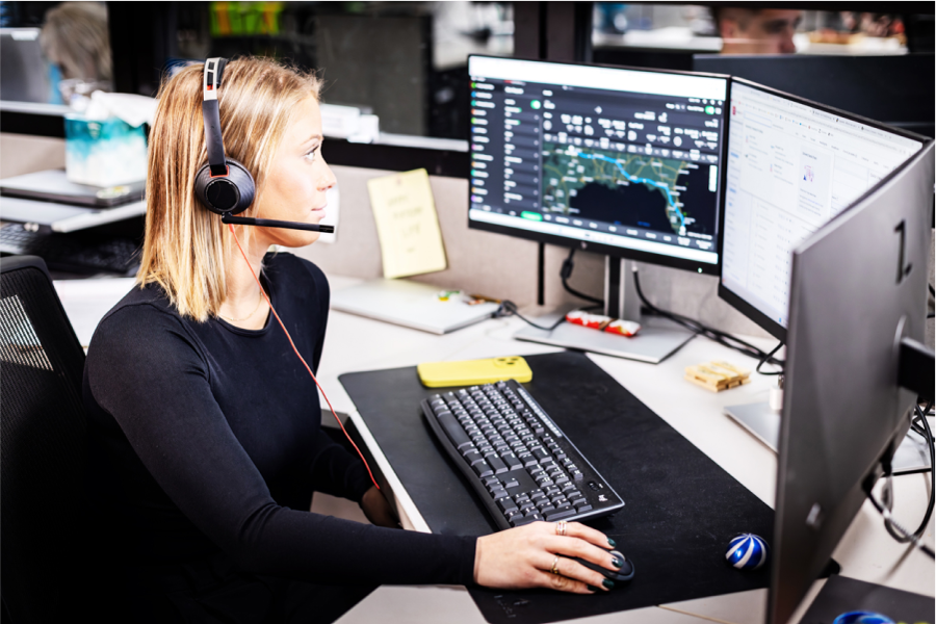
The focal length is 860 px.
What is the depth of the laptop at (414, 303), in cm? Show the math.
Edges: (343, 287), (484, 320)
Actual span across the line of sight ≈ 26.7 cm
Span in pixels = √((484 − 343)² + (320 − 287)²) = 145 px
Depth = focal length × actual span ÷ span in pixels = 860 × 26.7 ÷ 145 = 158.4 cm
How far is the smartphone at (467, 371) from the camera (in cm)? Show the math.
Edges: (418, 375), (530, 368)
Actual span across the line of sight ≈ 16.6 cm
Span in pixels = √((530 − 418)² + (375 − 368)²) = 112 px
Depth = focal length × actual span ÷ span in pixels = 860 × 16.6 ÷ 112 = 127.5 cm
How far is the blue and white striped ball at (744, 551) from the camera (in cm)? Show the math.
Edges: (726, 552), (768, 552)
Actual span across the line of sight ≈ 4.1 cm
Span in pixels = 768 − 726 = 42 px
Depth = focal length × actual span ÷ span in pixels = 860 × 4.1 ÷ 42 = 84.0 cm
